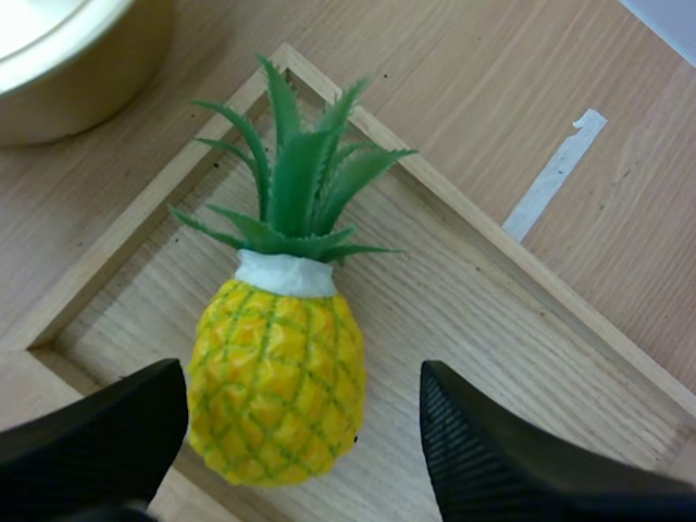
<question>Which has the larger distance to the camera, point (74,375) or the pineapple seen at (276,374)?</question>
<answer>It would be point (74,375).</answer>
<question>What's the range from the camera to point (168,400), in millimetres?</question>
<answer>Estimated at 107 millimetres.</answer>
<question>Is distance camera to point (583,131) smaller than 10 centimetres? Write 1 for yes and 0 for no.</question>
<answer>0</answer>
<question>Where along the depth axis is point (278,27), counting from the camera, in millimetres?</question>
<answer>I'd say 196 millimetres.</answer>
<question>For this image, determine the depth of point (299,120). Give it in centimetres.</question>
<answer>Estimated at 13.3 centimetres.</answer>
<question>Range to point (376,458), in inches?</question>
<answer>Approximately 7.0 inches.</answer>
